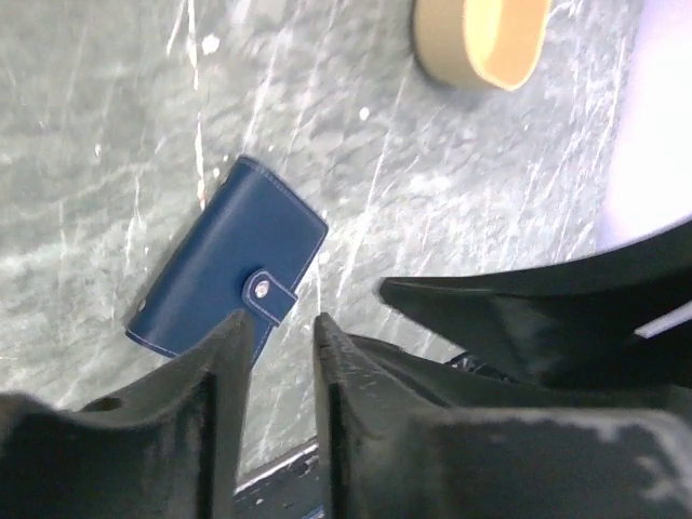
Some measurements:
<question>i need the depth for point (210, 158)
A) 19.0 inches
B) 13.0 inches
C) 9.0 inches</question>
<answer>C</answer>
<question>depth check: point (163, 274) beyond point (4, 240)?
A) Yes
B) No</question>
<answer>A</answer>
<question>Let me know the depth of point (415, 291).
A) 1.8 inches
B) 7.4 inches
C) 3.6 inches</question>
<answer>B</answer>
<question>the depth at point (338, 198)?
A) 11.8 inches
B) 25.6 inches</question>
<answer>A</answer>
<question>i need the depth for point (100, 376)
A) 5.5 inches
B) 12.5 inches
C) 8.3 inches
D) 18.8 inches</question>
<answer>C</answer>
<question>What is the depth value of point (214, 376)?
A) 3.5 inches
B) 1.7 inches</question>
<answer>A</answer>
